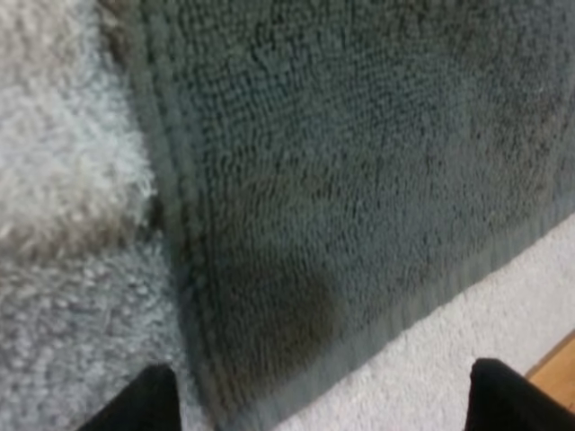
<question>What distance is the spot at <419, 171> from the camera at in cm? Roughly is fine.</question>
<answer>Its depth is about 15 cm.</answer>
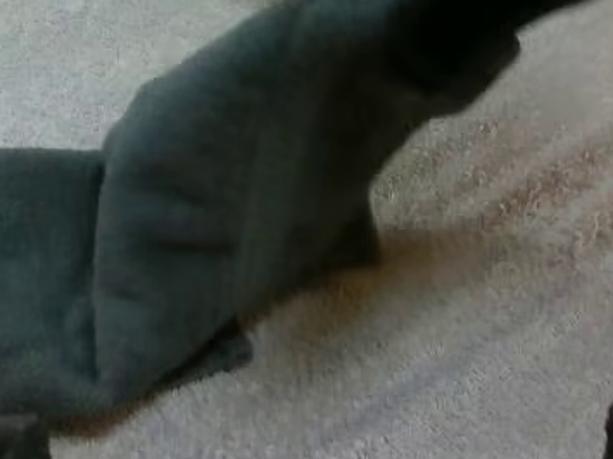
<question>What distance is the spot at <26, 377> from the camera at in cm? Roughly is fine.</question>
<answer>Its depth is about 40 cm.</answer>
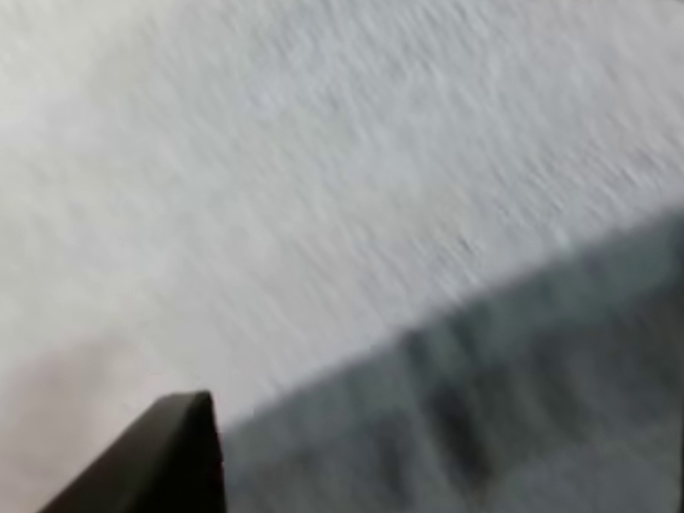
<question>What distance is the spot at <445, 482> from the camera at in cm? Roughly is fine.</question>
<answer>Its depth is about 31 cm.</answer>
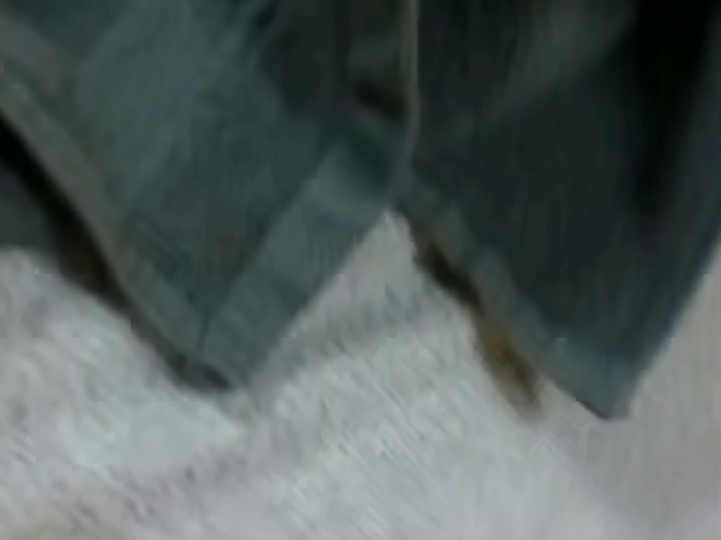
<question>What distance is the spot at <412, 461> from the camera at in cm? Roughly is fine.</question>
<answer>Its depth is about 28 cm.</answer>
